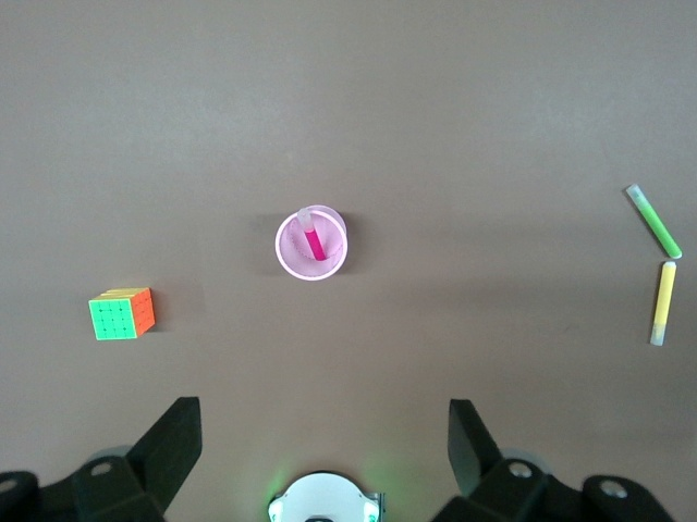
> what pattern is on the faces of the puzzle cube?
a grid of small squares
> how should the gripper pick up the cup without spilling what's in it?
grip it gently around the sides and keep it upright while lifting.
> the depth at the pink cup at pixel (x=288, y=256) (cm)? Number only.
56.1
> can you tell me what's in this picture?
a robot gripper is above a plain grayish surface holding a puzzle cube, a light pink cup with a marker inside, and a green and a yellow marker off to the right.
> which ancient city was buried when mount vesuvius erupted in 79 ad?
pompeii
